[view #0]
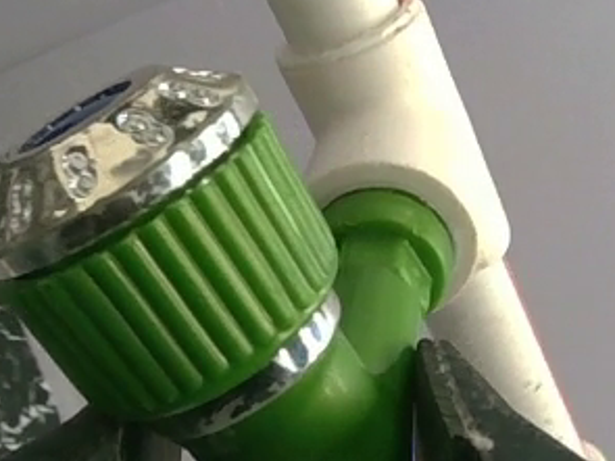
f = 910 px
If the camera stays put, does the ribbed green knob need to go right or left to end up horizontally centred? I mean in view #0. right
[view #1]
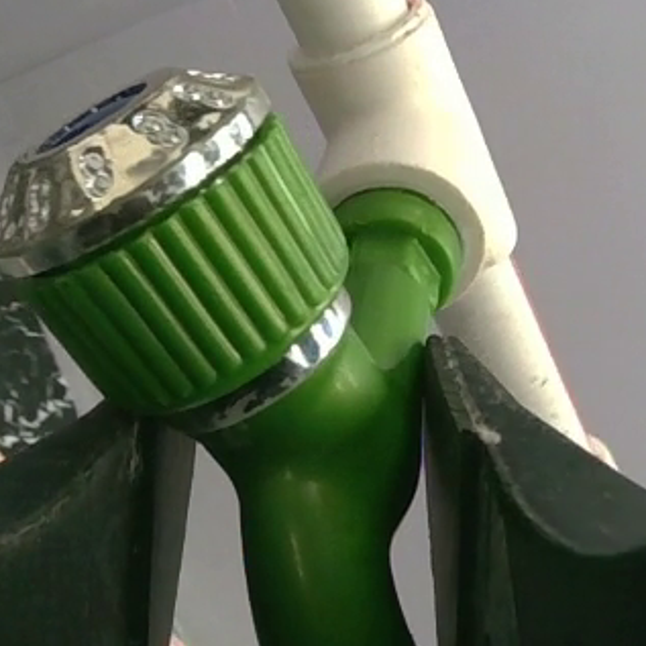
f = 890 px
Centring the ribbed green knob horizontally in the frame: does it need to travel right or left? right
